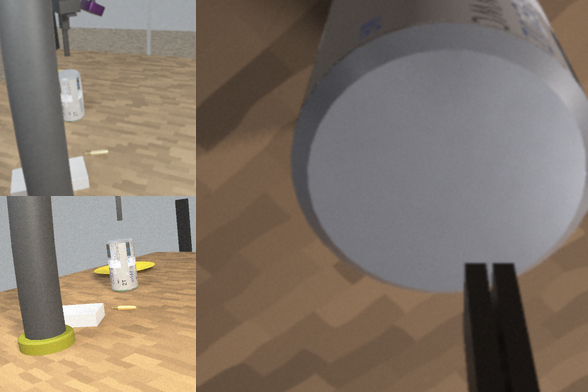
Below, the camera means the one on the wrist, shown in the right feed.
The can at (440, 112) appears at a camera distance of 14 cm.
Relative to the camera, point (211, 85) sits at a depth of 27 cm.
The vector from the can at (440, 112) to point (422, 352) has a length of 22 cm.
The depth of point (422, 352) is 34 cm.
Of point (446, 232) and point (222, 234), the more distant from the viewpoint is point (222, 234).
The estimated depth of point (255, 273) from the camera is 32 cm.
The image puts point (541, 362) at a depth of 35 cm.
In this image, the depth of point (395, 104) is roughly 14 cm.
